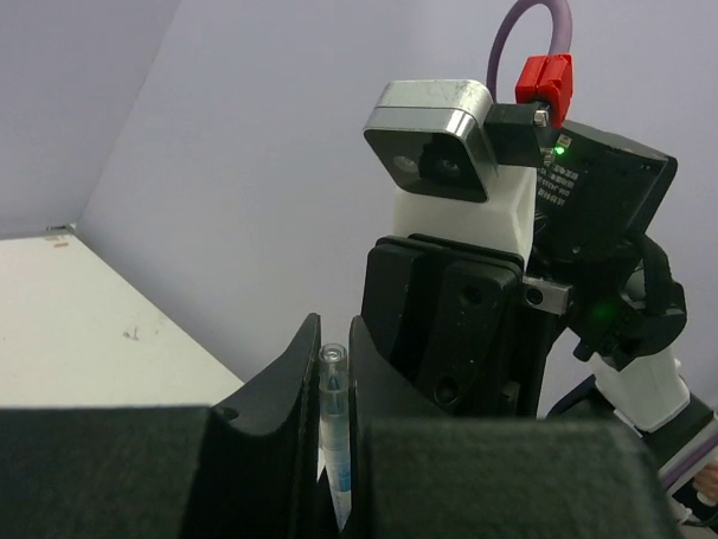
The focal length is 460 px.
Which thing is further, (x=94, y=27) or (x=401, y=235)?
(x=94, y=27)

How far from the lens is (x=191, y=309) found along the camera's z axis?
85.1 cm

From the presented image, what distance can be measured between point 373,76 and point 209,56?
0.296 metres

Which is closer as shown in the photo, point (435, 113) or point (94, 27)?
point (435, 113)

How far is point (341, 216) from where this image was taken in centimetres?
75.0

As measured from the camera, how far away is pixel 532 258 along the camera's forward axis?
232 millimetres

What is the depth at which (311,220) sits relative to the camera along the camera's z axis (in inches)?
30.17

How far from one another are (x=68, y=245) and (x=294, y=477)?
904 millimetres

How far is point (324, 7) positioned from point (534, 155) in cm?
68.3

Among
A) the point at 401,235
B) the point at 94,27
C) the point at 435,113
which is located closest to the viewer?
the point at 435,113

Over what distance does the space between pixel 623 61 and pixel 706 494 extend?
62.6cm

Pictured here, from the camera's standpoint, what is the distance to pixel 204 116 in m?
0.802

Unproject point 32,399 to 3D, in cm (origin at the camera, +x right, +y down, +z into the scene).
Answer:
(-38.4, 15.3, 53.6)

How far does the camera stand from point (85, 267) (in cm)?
79.7

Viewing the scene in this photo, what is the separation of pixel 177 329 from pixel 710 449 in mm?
823

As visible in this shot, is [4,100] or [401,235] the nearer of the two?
[401,235]

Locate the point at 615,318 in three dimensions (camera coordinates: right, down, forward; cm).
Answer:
(14.2, 2.7, 25.4)

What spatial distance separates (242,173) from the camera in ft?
2.600

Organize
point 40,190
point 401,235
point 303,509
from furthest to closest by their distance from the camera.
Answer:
point 40,190 > point 401,235 > point 303,509

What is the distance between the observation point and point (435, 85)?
0.155 metres

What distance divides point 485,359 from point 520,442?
0.128 m

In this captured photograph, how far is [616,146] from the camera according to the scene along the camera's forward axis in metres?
0.199

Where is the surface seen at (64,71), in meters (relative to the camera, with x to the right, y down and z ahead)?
(-0.436, -0.293, 0.681)
